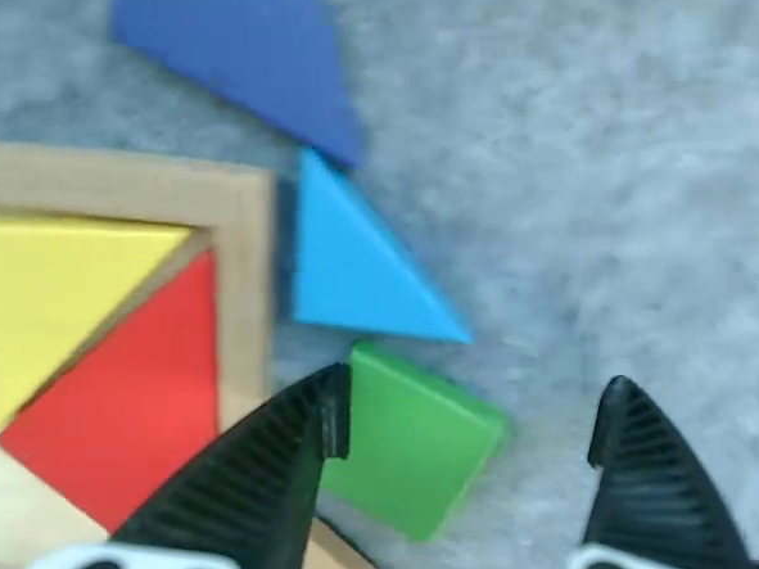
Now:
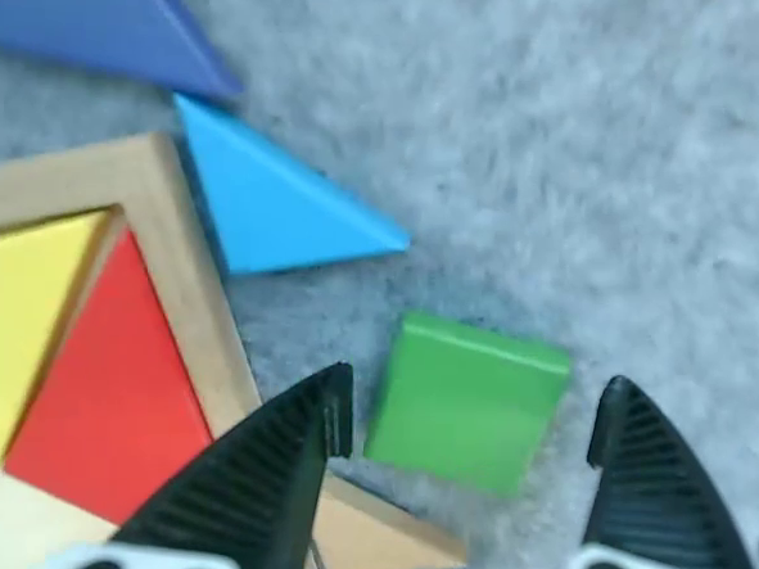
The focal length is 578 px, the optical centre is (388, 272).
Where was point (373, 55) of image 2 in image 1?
[492, 163]
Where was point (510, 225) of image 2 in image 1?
[558, 342]
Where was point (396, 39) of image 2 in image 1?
[518, 156]
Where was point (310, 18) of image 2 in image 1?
[448, 113]
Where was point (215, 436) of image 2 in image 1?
hidden
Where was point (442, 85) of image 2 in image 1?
[544, 207]
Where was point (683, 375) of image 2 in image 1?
hidden
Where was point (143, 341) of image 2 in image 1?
[184, 357]
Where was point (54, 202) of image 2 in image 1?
[147, 207]
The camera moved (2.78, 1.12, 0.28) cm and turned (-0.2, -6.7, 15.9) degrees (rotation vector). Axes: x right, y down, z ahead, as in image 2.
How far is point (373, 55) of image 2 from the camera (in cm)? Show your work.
Same point in image 1: (492, 163)
Lens distortion: small
Without the rotation = (492, 163) rotated by (0.2, 6.7, -15.9) degrees = (527, 124)
Disparity in x = 527 - 373 = 154 px
Pixels from centre = 527 - 388 = 139 px
Depth = (focal length * move right - pixels from centre * move ahead) / disparity = (578 * 2.78 - 139 * 0.28) / 154 = (1606.84 - 38.92) / 154 = 1567.92 / 154 = 10.2 cm
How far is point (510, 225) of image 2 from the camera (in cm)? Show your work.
Same point in image 1: (558, 342)
Lens distortion: small
Without the rotation = (558, 342) rotated by (0.2, 6.7, -15.9) degrees = (647, 282)
Disparity in x = 647 - 510 = 137 px
Pixels from centre = 647 - 388 = 259 px
Depth = (focal length * move right - pixels from centre * move ahead) / disparity = (578 * 2.78 - 259 * 0.28) / 137 = (1606.84 - 72.52) / 137 = 1534.32 / 137 = 11.2 cm
